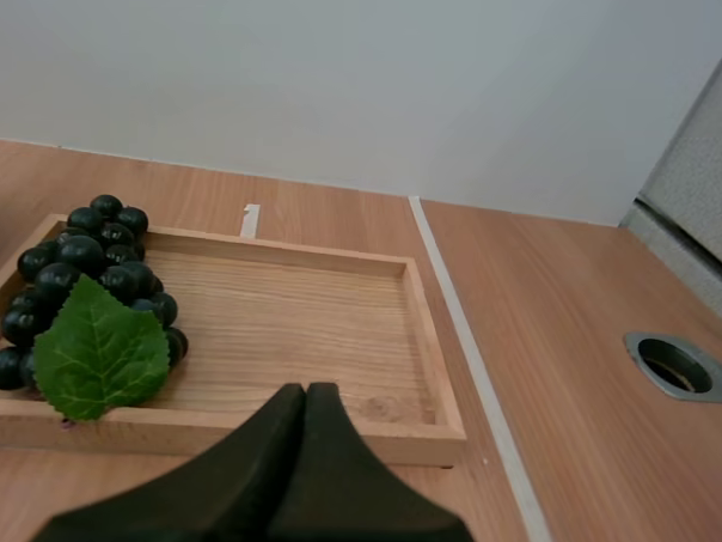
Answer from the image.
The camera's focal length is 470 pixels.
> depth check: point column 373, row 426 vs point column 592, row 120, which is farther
point column 592, row 120
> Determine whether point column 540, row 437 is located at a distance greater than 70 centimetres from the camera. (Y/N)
N
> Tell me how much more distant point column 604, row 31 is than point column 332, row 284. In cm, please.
approx. 7.5 centimetres
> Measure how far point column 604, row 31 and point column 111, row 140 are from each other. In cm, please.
approx. 47.1 centimetres
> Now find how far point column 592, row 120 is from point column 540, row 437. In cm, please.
approx. 34.4 centimetres
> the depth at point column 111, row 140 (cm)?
approx. 44.4 centimetres
